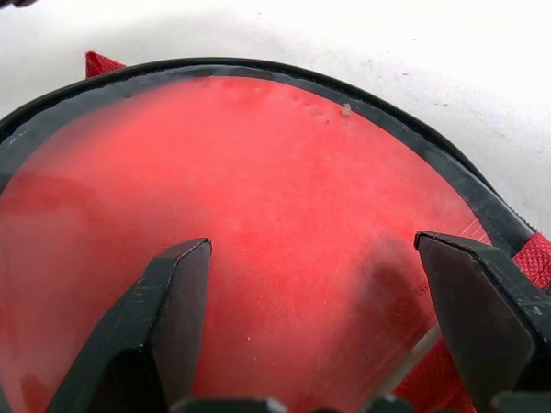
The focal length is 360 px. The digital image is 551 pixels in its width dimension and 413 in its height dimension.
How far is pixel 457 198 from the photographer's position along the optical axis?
0.13 meters

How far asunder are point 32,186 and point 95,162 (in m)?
0.02

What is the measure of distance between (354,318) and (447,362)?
0.03 metres

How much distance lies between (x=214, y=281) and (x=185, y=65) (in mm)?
102

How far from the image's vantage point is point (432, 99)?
204mm

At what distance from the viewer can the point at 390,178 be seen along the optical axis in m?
0.14

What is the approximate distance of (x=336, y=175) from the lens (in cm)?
13.6

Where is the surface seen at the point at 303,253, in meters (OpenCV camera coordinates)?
(0.009, 0.015, 0.115)

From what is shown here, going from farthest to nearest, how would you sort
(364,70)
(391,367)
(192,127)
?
(364,70)
(192,127)
(391,367)

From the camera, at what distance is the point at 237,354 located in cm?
9.6

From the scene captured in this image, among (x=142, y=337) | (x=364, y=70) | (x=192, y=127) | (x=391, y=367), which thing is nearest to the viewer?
(x=142, y=337)

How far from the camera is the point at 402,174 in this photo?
140 mm

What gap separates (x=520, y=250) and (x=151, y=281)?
0.381 ft

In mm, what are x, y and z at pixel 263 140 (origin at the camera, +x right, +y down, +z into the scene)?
(-5, -26, 144)

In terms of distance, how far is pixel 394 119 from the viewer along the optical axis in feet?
0.52

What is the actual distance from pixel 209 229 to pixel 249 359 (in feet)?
0.14

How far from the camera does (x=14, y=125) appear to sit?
0.422 feet

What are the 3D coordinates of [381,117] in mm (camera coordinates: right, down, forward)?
(47, -40, 160)

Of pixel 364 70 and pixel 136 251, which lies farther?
pixel 364 70

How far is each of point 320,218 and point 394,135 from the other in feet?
0.19

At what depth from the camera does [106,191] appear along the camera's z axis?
12.0 cm

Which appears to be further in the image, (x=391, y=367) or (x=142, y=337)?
(x=391, y=367)
